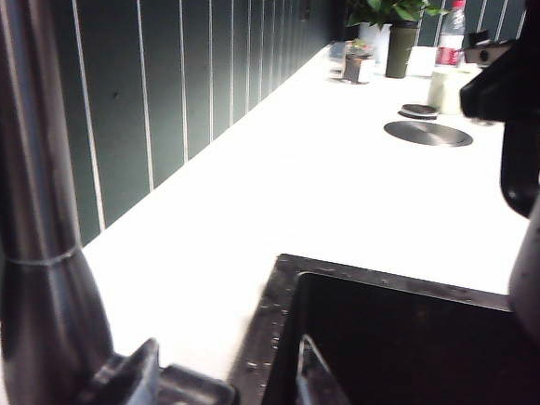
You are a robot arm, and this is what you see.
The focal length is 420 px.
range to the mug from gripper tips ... 9 centimetres
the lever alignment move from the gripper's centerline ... 2 centimetres left, then 7 centimetres down
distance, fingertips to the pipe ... 8 centimetres
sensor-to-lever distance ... 17 centimetres
